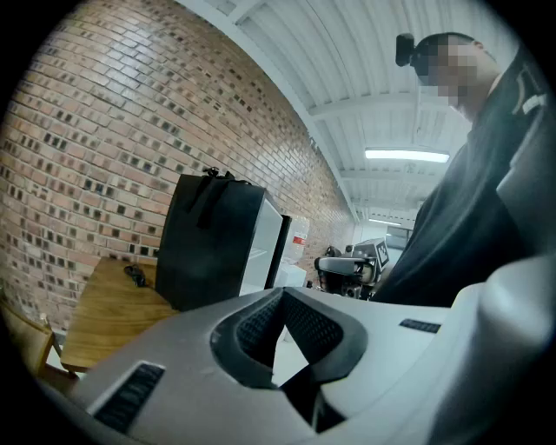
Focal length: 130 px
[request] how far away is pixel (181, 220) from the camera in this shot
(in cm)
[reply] 37.9 centimetres.
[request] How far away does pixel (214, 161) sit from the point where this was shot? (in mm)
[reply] 756 millimetres.
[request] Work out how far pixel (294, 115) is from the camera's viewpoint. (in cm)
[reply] 126.6 centimetres.
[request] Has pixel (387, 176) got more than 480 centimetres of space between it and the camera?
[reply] No.
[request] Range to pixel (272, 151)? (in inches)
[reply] 44.1 inches.
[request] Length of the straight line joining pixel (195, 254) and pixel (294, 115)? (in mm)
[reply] 1666 millimetres.
